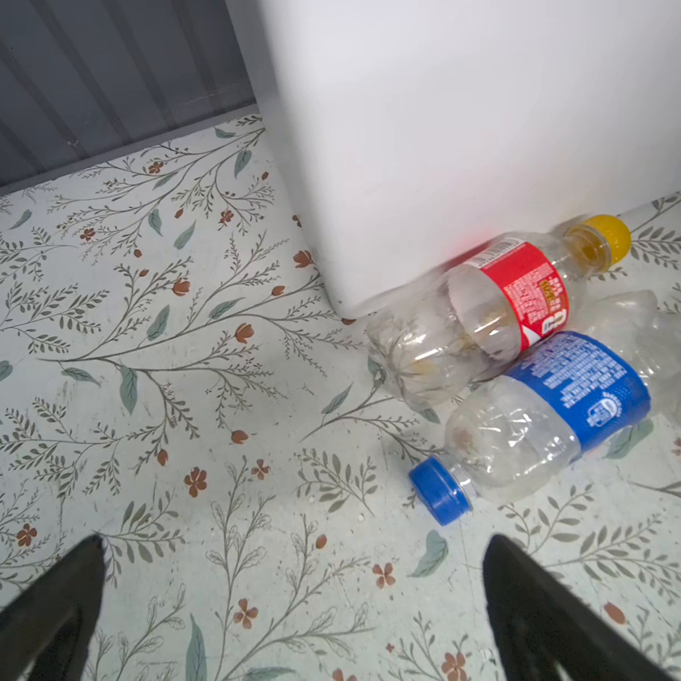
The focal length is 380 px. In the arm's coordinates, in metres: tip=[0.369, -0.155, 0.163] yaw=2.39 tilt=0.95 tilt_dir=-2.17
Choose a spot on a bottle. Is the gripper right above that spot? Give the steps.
Bottle: pixel (452, 334)
Going straight down, the gripper lands at: (341, 554)
Offset right in the image ≈ 0.072 m
Offset up in the image ≈ 0.097 m
Image right, in the arm's axes = (cos(yaw), sin(yaw)) = (cos(2.39), sin(2.39)) = (-0.731, 0.683)
Image up, in the arm's axes = (-sin(yaw), cos(yaw)) = (-0.683, -0.731)
Move = offset right × image right + offset up × image up = 0.072 × (-0.731, 0.683) + 0.097 × (-0.683, -0.731) = (-0.119, -0.022) m
Goal = tip + move = (0.369, -0.155) + (-0.119, -0.022) = (0.250, -0.177) m
Length of the move = √((-0.119)² + (-0.022)²) = 0.121 m
Lined up (within 0.02 m)? 0.121 ≥ 0.02, so no
